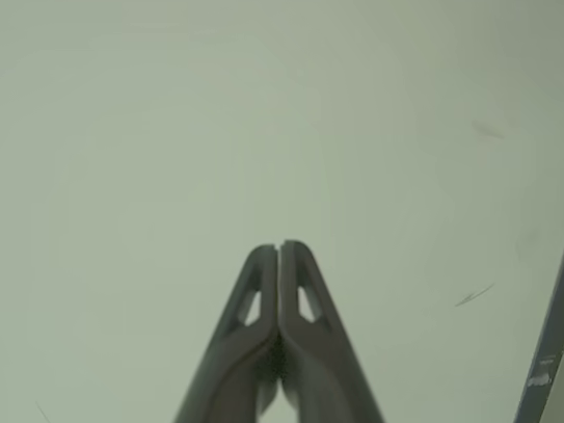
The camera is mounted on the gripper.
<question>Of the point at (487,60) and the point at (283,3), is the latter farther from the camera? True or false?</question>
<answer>false</answer>
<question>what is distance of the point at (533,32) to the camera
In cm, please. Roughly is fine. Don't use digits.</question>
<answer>fifty-six centimetres</answer>
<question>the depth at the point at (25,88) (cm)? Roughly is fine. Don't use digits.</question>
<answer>forty-eight centimetres</answer>
